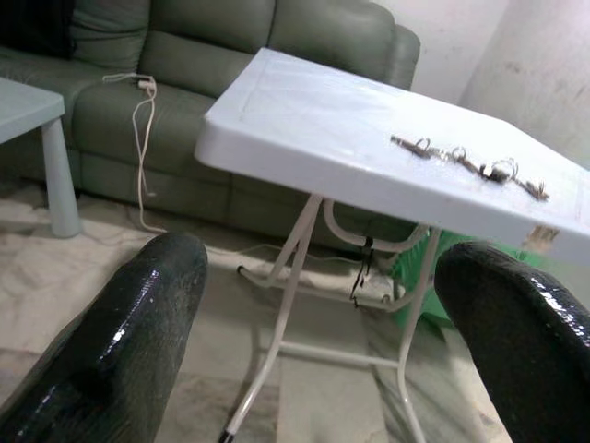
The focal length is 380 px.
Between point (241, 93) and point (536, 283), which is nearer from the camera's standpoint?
point (536, 283)

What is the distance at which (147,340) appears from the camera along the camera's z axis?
65 mm

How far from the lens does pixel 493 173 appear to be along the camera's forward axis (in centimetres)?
49.4

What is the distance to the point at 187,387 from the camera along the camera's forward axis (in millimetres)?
885

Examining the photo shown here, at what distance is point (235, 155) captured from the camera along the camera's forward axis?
35.8 cm

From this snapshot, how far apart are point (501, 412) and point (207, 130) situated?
324 mm

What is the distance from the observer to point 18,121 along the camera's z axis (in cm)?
83.6

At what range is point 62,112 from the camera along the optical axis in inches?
38.60

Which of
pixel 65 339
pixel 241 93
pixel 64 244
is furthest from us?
pixel 64 244

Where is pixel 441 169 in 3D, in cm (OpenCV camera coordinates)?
(17.8, -6.4, 46.9)

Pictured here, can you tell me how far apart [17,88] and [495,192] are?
112.6 cm

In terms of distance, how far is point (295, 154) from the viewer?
0.367 m

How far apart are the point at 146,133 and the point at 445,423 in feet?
3.944

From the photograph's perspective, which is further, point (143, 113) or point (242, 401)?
point (143, 113)

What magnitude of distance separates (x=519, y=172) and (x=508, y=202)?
191mm

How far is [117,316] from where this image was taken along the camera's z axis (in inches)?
2.42

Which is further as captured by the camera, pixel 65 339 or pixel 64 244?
pixel 64 244

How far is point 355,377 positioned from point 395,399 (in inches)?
4.69

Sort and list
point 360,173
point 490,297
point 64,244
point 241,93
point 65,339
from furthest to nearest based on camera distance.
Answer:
point 64,244 > point 241,93 > point 360,173 > point 490,297 > point 65,339

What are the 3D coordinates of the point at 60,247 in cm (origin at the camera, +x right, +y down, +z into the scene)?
(-72.7, 8.4, 111.6)

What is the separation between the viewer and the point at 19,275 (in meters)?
0.995

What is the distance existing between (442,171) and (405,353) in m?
0.637

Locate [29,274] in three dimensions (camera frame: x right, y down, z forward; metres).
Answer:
(-0.743, 0.149, 1.006)
